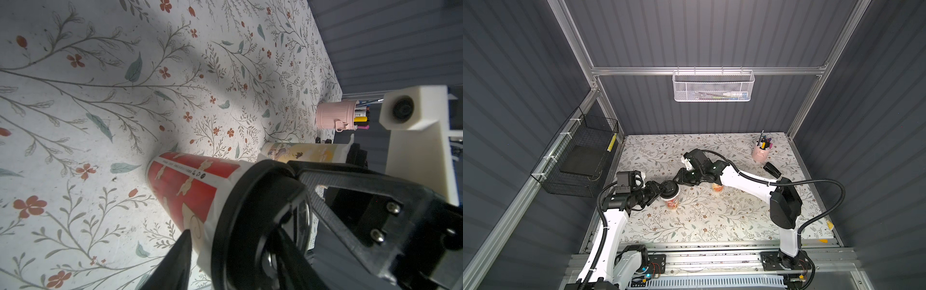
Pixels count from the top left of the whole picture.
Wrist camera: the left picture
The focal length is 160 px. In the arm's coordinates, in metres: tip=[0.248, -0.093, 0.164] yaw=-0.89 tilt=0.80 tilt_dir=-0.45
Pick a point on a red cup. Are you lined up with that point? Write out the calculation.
Red cup: at (184, 191)
Spot straight below the gripper: (231, 237)
Offset right in the image: about -0.003 m
Offset up in the image: about 0.012 m
Image right, in the arm's axes = (cos(yaw), sin(yaw)) = (cos(-0.89), sin(-0.89)) = (0.629, -0.777)
Image up, in the arm's axes = (-sin(yaw), cos(yaw)) = (0.777, 0.629)
Move = offset right * image right + offset up * image up = -0.003 * (0.629, -0.777) + 0.012 * (0.777, 0.629) = (0.007, 0.010) m
New position = tip + move = (0.248, -0.093) + (0.007, 0.010) = (0.255, -0.083) m
Distance to move = sqrt(0.007^2 + 0.010^2) = 0.012 m
Lined up (within 0.02 m)? 0.012 < 0.02, so yes
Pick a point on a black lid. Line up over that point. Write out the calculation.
Black lid: at (250, 226)
Spot straight below the gripper: (231, 237)
Offset right in the image: about -0.002 m
Offset up in the image: about 0.015 m
Image right, in the arm's axes = (cos(yaw), sin(yaw)) = (cos(-0.89), sin(-0.89)) = (0.629, -0.777)
Image up, in the arm's axes = (-sin(yaw), cos(yaw)) = (0.777, 0.629)
Move = offset right * image right + offset up * image up = -0.002 * (0.629, -0.777) + 0.015 * (0.777, 0.629) = (0.010, 0.011) m
New position = tip + move = (0.248, -0.093) + (0.010, 0.011) = (0.258, -0.082) m
Distance to move = sqrt(0.010^2 + 0.011^2) = 0.015 m
Lined up already (within 0.02 m)? 0.015 < 0.02, so yes
